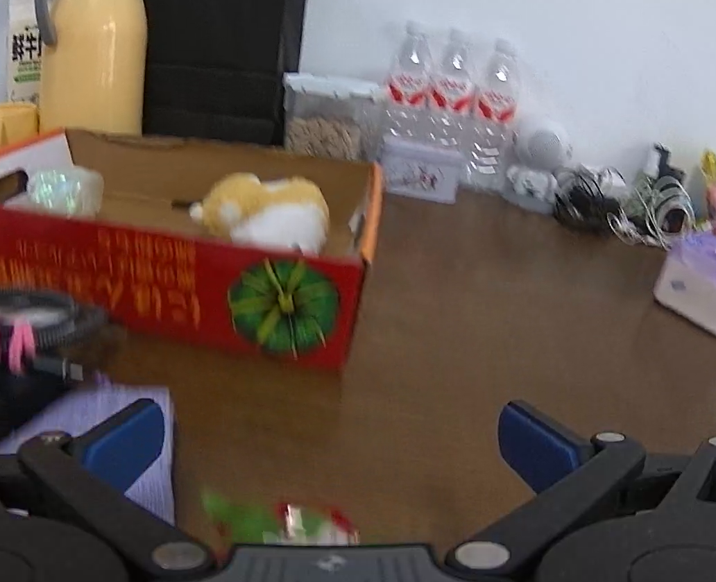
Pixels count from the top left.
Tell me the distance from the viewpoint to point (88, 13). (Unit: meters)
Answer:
0.475 meters
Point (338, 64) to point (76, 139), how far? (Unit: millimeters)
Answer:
408 millimeters
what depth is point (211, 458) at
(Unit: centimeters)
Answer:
21.6 centimeters
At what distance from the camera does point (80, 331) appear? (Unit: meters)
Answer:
0.223 meters
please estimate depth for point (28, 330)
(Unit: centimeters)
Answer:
20.0 centimeters
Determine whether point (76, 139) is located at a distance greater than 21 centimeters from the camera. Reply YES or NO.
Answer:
YES
